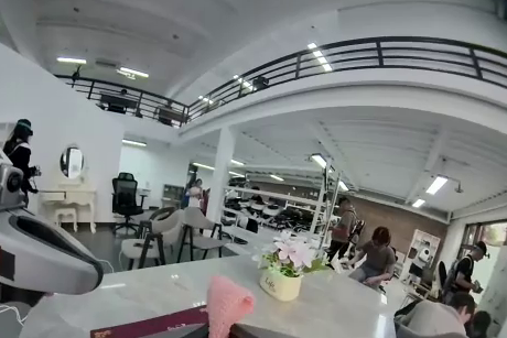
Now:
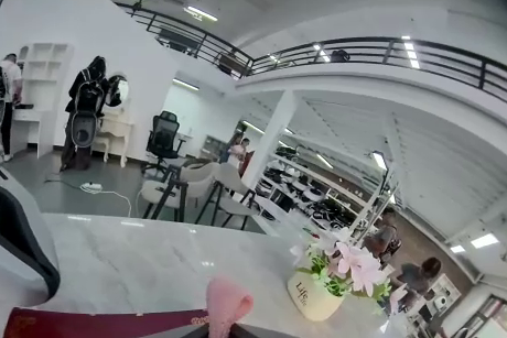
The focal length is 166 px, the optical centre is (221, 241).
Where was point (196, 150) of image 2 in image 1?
[158, 200]
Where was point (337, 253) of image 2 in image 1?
[278, 249]
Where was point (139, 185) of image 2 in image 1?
[115, 246]
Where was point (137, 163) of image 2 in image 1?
[106, 226]
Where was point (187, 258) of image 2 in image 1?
[184, 285]
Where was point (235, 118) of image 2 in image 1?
[185, 162]
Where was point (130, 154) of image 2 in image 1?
[98, 219]
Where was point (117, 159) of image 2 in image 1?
[86, 226]
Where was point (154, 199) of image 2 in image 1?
[135, 255]
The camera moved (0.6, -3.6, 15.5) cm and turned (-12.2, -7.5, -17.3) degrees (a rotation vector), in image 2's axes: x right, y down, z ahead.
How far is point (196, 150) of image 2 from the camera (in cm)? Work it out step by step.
Same point in image 1: (158, 200)
Lens distortion: too large to triangulate
Depth by eye ≈ 440.4 cm
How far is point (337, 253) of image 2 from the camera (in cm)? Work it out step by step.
Same point in image 1: (278, 249)
Lens distortion: too large to triangulate
Depth by eye ≈ 26.4 cm
